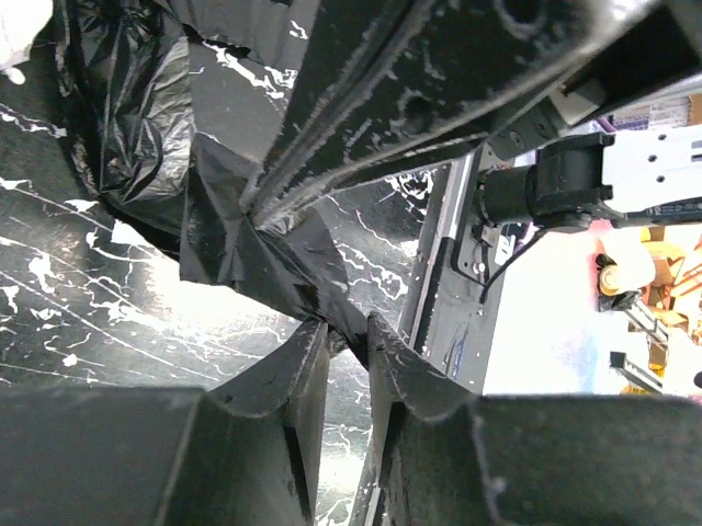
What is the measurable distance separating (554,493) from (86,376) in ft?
0.94

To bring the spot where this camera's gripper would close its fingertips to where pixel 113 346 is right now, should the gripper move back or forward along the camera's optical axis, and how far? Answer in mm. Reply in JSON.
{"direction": "forward", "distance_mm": 111}

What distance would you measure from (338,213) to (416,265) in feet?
0.36

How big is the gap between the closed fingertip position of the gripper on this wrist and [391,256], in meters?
0.27

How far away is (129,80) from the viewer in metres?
0.25

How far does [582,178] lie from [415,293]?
0.623ft

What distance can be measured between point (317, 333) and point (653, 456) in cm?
9.3

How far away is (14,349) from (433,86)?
0.26 m

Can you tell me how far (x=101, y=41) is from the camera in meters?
0.24

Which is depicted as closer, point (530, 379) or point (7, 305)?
point (7, 305)

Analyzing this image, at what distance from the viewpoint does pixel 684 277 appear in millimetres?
2680

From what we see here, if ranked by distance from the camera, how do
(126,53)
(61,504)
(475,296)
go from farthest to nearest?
(475,296) → (126,53) → (61,504)

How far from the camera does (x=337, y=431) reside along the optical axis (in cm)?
6.7

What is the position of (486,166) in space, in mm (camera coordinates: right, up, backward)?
(157, 118, -500)

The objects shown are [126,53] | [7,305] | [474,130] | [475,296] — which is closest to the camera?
[474,130]

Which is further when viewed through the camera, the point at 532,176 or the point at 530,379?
the point at 530,379

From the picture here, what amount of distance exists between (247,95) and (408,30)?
27.1 cm

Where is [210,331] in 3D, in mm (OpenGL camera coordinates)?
(-100, -45, -300)

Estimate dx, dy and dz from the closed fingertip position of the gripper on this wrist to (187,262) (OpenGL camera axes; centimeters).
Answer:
(-5.7, 2.1, -0.2)

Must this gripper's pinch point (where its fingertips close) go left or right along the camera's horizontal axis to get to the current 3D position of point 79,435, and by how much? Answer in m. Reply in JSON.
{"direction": "left", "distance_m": 0.018}

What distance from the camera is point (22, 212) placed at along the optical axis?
0.23 m

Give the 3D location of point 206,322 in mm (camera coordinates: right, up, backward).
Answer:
(-102, -39, -299)

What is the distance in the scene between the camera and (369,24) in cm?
8.1

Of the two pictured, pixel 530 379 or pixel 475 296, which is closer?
pixel 475 296

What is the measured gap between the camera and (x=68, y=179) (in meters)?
0.24

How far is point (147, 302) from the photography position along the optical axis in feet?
0.90

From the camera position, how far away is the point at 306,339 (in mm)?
111
